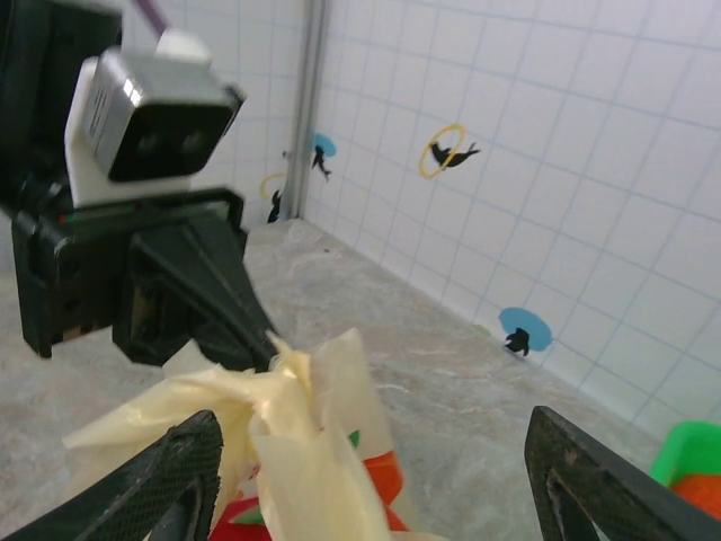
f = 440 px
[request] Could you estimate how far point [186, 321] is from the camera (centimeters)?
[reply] 20.0 cm
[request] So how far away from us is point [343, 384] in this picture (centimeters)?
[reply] 18.5 cm
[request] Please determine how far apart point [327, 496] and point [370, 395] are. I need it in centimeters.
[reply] 6.3 cm
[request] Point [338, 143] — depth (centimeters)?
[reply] 89.3 cm
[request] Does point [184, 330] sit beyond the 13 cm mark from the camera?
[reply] yes
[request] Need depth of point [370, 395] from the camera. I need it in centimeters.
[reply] 20.1 cm
